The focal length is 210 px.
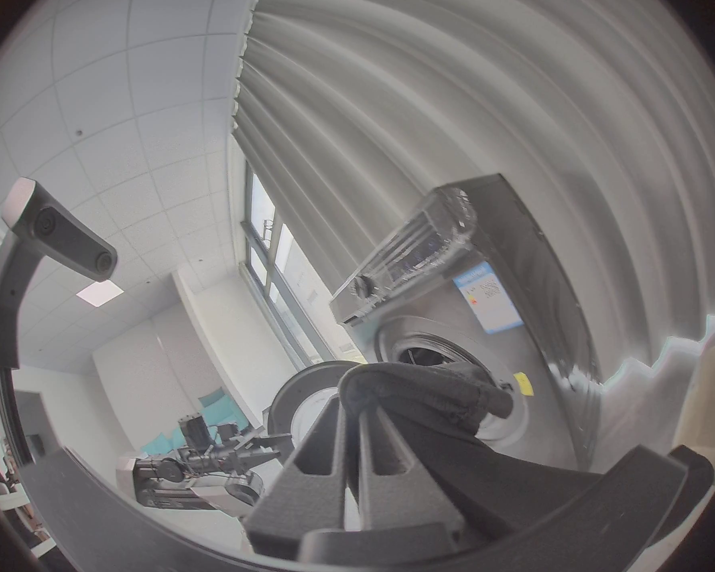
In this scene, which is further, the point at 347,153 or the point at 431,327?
the point at 347,153

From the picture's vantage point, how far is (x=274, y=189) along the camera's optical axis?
56.50 inches

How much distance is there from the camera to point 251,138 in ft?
4.518

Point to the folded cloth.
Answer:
(425,394)

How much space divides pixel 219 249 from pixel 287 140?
275.2cm

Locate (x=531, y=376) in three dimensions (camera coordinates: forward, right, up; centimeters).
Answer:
(27.0, 29.1, -15.1)

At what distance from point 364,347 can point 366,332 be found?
0.093 meters

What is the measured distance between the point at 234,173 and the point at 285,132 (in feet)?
5.207

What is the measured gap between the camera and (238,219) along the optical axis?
9.292ft

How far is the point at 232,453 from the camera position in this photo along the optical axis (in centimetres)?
25.5

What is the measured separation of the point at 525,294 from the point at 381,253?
272mm

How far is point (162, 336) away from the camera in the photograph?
2949mm

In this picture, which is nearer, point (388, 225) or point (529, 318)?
point (529, 318)

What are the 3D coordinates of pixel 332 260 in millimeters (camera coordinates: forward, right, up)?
(1277, -152, 156)

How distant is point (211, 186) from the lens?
205.0 cm

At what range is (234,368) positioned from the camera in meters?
3.235

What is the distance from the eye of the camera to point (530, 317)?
0.255m

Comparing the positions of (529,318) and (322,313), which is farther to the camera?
(322,313)
